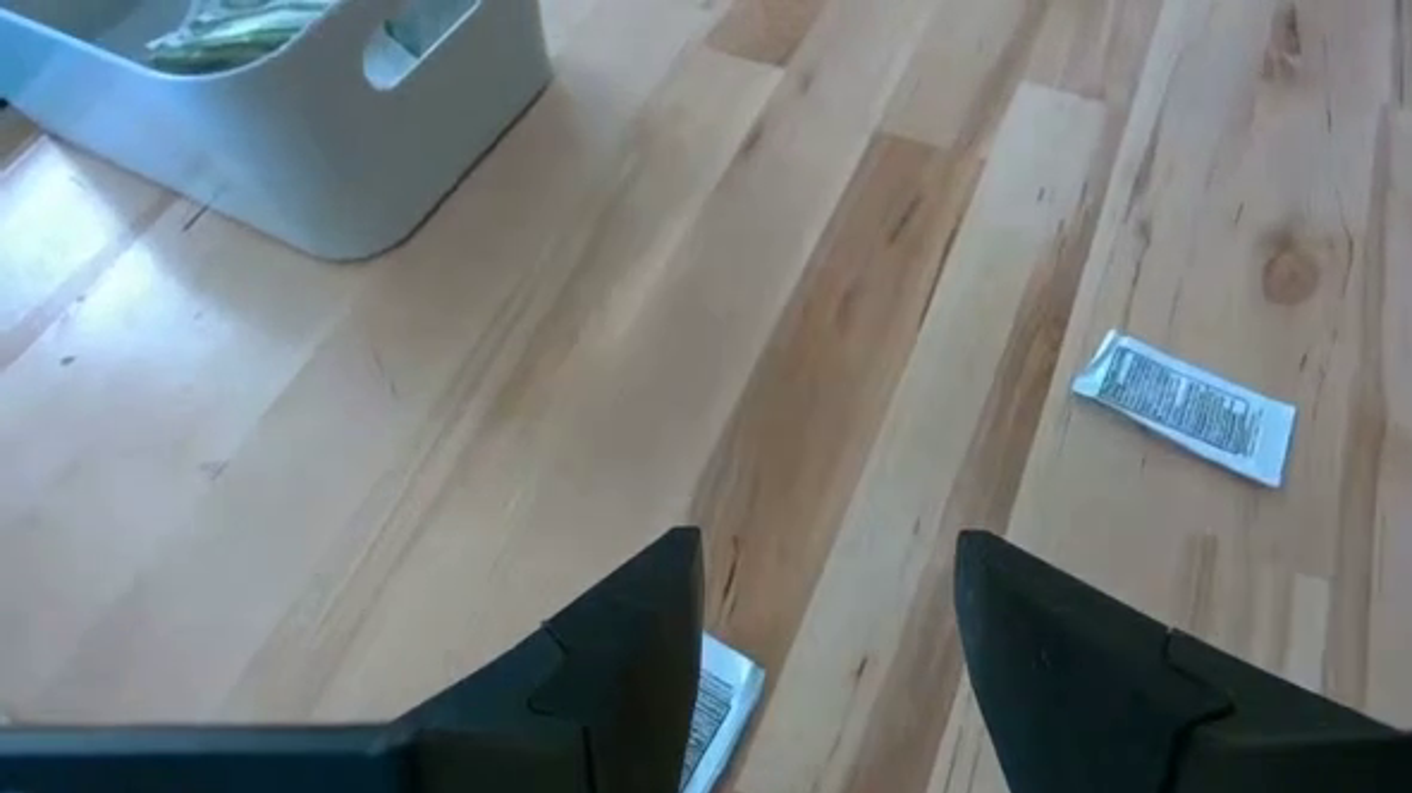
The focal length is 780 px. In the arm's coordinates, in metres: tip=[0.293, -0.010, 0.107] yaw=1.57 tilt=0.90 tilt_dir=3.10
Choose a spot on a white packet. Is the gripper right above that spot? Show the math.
White packet: at (1234, 426)
Where the gripper would land: (792, 727)
Error right in the picture ≈ 0.137 m
Error up in the picture ≈ 0.086 m
Picture right, in the arm's axes = (cos(yaw), sin(yaw)) = (cos(1.57), sin(1.57)) = (0.001, 1.000)
Picture up, in the arm's axes = (-sin(yaw), cos(yaw)) = (-1.000, 0.001)
Move = error right · picture right + error up · picture up = 0.137 · (0.001, 1.000) + 0.086 · (-1.000, 0.001) = (-0.086, 0.137) m
Target = tip + move = (0.293, -0.010) + (-0.086, 0.137) = (0.207, 0.127) m
Length of the move = √((-0.086)² + 0.137²) = 0.162 m
Lined up (within 0.02 m)? 0.162 ≥ 0.02, so no
